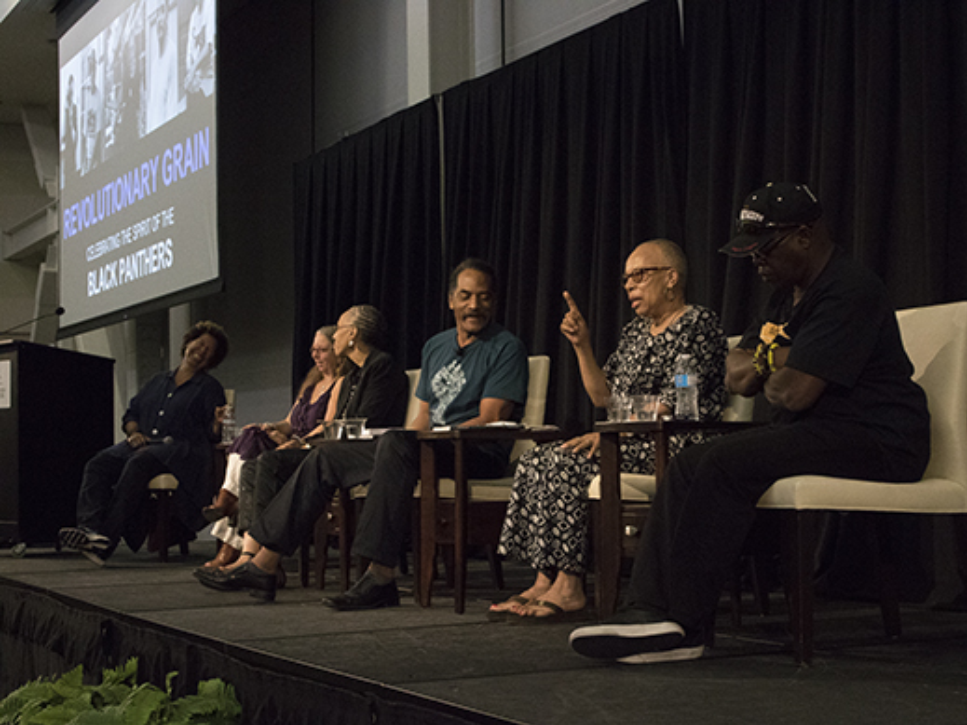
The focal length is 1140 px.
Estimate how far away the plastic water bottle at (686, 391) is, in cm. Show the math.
Edge pixels: (685, 353), (686, 420)
Physical size ≈ 15.9 cm
Apparent size = √((686 − 685)² + (420 − 353)²) = 67 px
Distance = focal length × physical size / apparent size = 1140 × 15.9 / 67 = 270.5 cm
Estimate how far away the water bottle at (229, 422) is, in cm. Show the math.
Edge pixels: (229, 405), (227, 445)
Physical size ≈ 16.2 cm
Apparent size = √((229 − 227)² + (445 − 405)²) = 40 px
Distance = focal length × physical size / apparent size = 1140 × 16.2 / 40 = 461.7 cm
